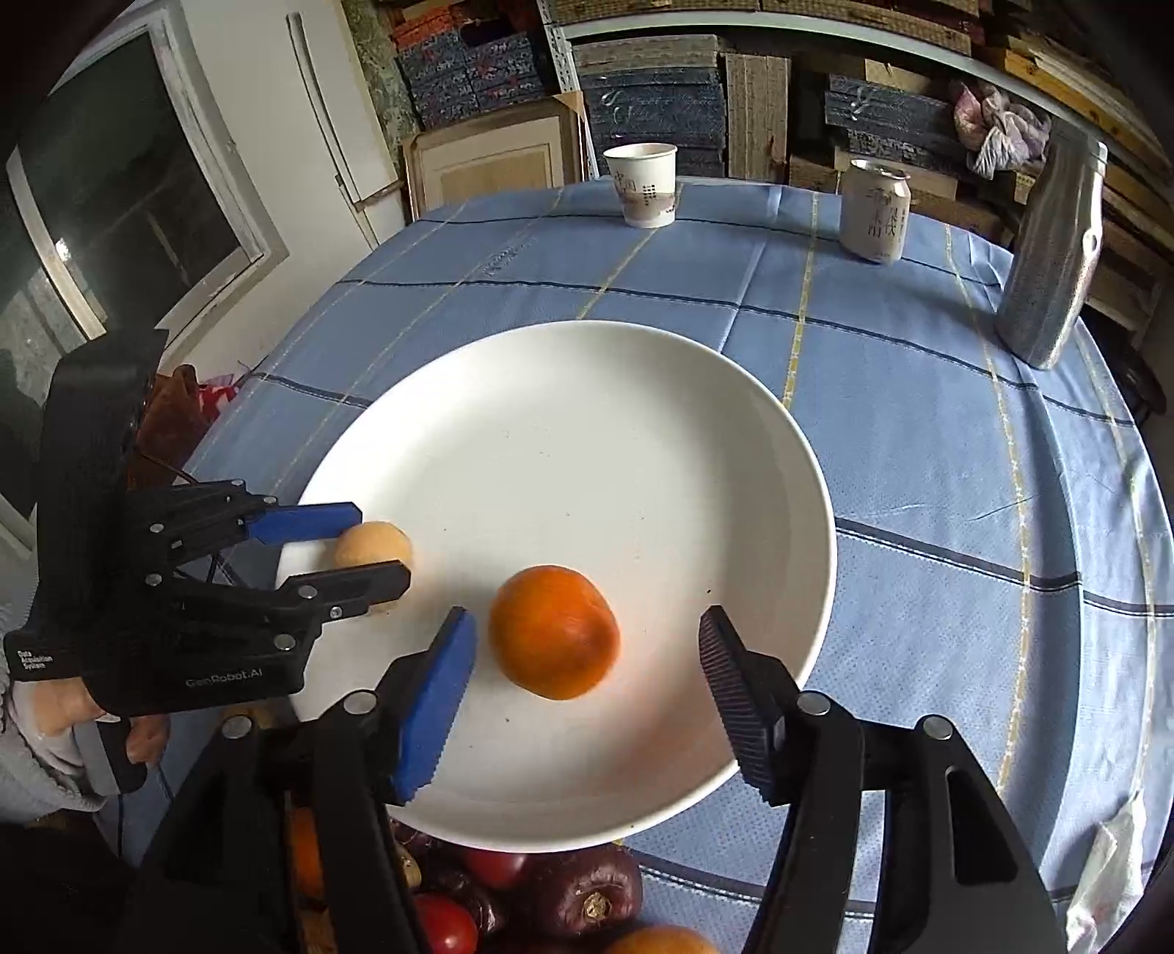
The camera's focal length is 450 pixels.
In the real scene, the orange at x=555, y=632 and the blue checked tablecloth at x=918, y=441 are separated by 8.7 in, point to point.
Out of the blue checked tablecloth and the orange, the one further from the camera is the blue checked tablecloth.
The orange is roughly 1.7 in across.
